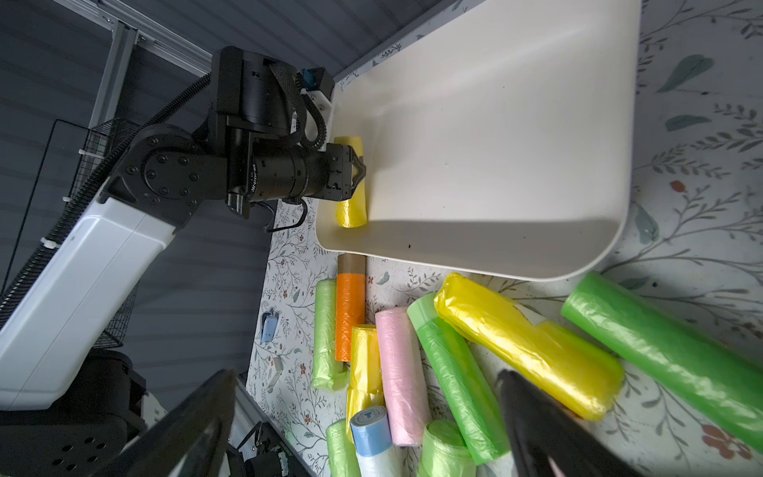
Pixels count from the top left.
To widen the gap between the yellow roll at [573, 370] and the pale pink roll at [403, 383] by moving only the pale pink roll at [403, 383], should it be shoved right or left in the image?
Left
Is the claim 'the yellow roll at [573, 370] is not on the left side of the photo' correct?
Yes
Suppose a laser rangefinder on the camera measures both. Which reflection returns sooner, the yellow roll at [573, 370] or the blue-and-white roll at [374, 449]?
The yellow roll
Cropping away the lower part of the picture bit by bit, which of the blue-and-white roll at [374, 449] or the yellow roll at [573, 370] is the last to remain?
The yellow roll
